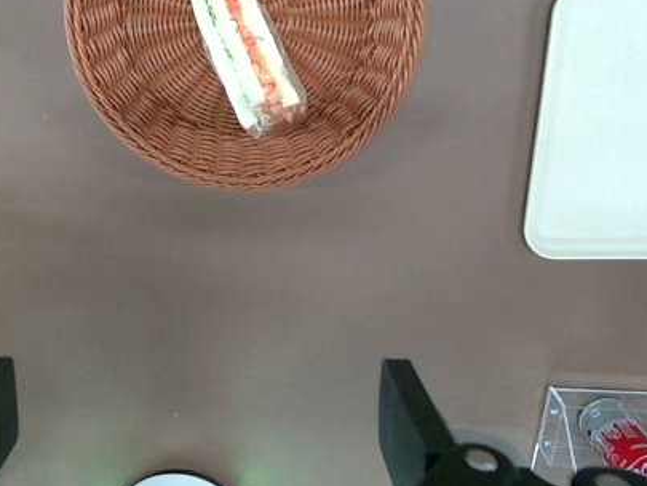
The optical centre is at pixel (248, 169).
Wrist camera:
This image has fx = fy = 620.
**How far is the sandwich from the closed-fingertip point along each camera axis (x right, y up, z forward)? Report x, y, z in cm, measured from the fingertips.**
(1.1, 14.2, 31.0)

